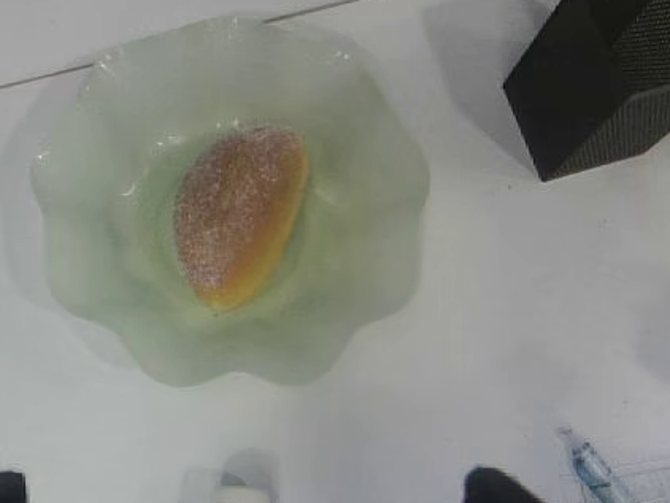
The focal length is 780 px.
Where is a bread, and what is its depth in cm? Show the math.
Position in the image: (240, 191)
Edges: (205, 301), (263, 127)
Size in pixels = √((263 - 205)² + (301 - 127)²) = 183 px
Actual size ≈ 10.4 cm
Distance from the camera = focal length × actual size / size in pixels = 780 × 10.4 / 183 = 44.3 cm
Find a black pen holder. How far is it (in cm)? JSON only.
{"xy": [635, 48], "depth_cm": 46.1}
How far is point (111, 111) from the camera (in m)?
0.453
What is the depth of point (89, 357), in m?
0.461
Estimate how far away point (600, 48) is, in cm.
40.1
